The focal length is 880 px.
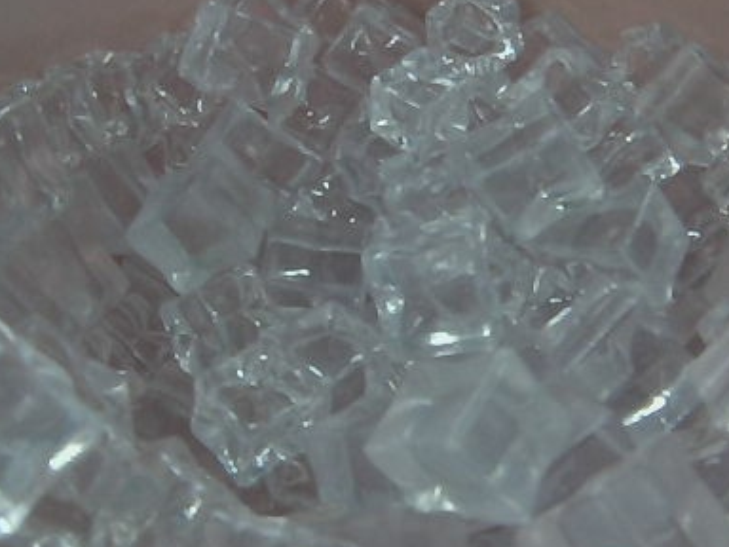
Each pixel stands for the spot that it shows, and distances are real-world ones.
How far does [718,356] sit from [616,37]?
0.342 feet

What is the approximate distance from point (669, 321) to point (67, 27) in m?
0.143

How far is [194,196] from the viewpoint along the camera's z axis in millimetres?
184

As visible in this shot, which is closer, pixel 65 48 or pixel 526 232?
pixel 526 232

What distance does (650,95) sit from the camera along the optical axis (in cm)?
19.2

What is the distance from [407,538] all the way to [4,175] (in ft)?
0.329

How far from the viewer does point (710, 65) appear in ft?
0.619

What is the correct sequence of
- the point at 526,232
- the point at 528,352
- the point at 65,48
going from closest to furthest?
the point at 528,352, the point at 526,232, the point at 65,48

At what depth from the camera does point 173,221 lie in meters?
0.181

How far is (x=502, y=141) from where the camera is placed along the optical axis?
0.591 feet

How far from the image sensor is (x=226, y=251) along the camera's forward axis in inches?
7.17

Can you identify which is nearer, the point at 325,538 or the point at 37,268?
the point at 325,538

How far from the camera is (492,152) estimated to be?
18.0 centimetres

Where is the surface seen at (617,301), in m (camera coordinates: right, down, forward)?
(0.045, 0.005, 0.154)

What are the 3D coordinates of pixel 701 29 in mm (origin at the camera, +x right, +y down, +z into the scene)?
(78, -57, 201)

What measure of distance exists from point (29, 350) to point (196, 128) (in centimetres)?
8.5

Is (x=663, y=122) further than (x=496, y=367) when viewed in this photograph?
Yes

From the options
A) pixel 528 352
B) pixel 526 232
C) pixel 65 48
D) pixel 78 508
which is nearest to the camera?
pixel 78 508

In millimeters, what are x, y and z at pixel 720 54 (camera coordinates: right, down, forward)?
(82, -50, 199)

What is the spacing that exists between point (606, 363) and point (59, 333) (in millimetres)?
95

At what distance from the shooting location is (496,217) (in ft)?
0.575

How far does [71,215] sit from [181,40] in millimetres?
56

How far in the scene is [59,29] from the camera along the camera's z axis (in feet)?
0.645
